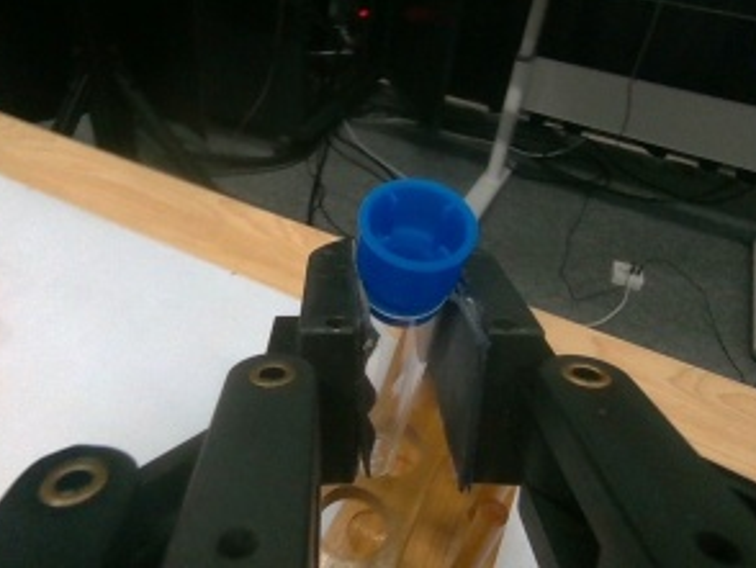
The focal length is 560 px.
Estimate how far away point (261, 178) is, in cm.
165.7
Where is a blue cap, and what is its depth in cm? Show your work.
Pixel: (415, 217)
Endpoints: (358, 251), (471, 251)
Span in the image = 471 − 358 = 113 px
Real span ≈ 1.5 cm
Distance from the camera = focal length × real span ÷ span in the image = 560 × 1.5 ÷ 113 = 7.4 cm
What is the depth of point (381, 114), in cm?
204.1
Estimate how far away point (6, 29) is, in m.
1.299
